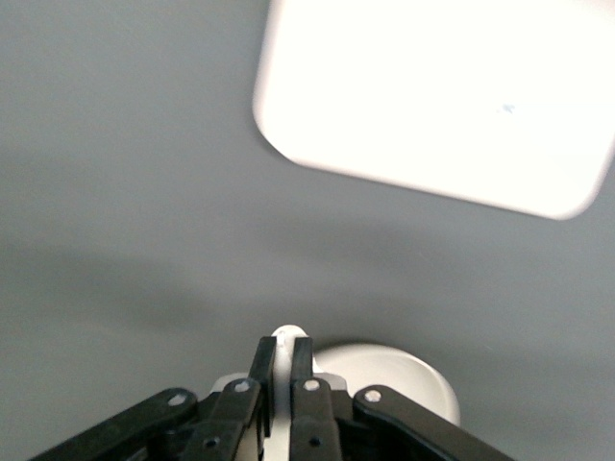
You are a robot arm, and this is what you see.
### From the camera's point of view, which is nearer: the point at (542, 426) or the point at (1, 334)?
point at (1, 334)

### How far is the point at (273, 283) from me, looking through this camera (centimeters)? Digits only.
34.3

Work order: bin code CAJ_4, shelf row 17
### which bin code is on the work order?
The bin code is CAJ_4.

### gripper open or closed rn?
Mostly closed, fingers close together

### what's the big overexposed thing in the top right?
Flat white rounded rectangle, exact object unclear

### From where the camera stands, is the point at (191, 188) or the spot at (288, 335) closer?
spot at (288, 335)

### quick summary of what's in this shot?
A black gripper at the bottom has a narrow white object between its fingers, with a round white item behind it and a bright white rounded rectangle at the top right, all over a plain grey surface.

